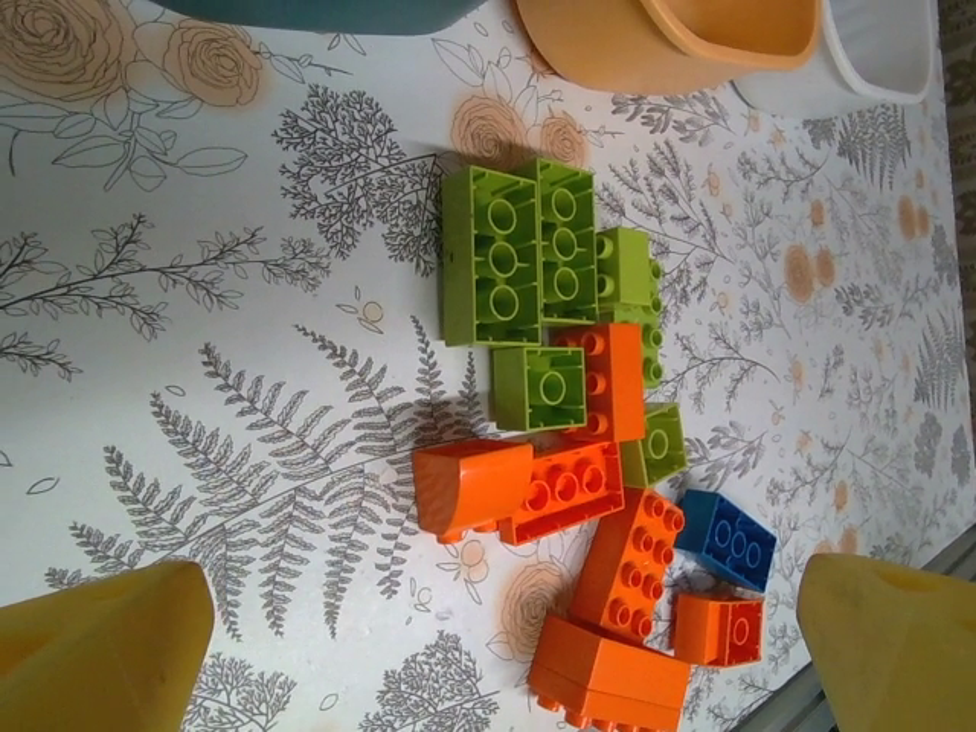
Going to the orange brick at (618, 593) and then back again, does the gripper move leftward first, in the camera's view?
a. yes
b. no
b
Pulling a blind down over this picture from the top, which disappears first: the orange brick at (618, 593) or the green brick at (537, 382)?
a. the orange brick
b. the green brick
b
